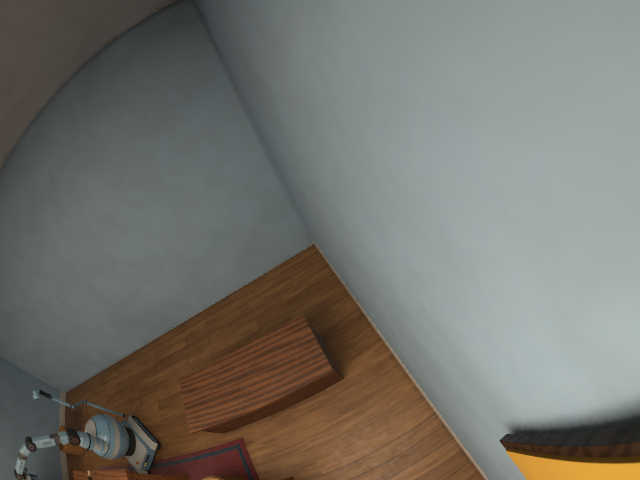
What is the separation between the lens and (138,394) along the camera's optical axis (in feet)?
7.06

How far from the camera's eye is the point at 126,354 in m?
2.61

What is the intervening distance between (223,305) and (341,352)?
1561 mm

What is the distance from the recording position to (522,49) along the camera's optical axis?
105 mm

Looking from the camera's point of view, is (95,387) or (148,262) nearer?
(148,262)

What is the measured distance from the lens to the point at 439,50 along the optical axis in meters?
0.18

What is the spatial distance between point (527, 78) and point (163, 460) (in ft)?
11.16

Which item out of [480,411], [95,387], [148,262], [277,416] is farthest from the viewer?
[95,387]

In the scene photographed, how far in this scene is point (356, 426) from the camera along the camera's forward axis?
1.52 m

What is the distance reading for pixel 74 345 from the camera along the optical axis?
206.6cm

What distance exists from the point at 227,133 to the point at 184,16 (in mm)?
1077

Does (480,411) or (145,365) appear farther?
(145,365)

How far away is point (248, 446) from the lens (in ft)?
5.17

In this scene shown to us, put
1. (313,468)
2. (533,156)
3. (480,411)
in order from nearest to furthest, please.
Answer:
(533,156) → (480,411) → (313,468)

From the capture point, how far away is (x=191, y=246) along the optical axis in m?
2.25

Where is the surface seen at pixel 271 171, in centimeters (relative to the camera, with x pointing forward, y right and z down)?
(219.9, -44.9, -63.4)

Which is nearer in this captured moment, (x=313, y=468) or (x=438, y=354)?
(x=438, y=354)

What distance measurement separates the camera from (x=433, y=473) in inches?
42.21

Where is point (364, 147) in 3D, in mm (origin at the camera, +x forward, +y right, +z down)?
(477, 91, -189)

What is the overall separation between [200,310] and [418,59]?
322.8 centimetres

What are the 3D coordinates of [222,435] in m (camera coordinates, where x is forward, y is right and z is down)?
(1.683, -0.915, 1.834)

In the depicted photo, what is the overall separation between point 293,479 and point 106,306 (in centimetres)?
269.2

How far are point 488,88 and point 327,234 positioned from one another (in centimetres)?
145.4
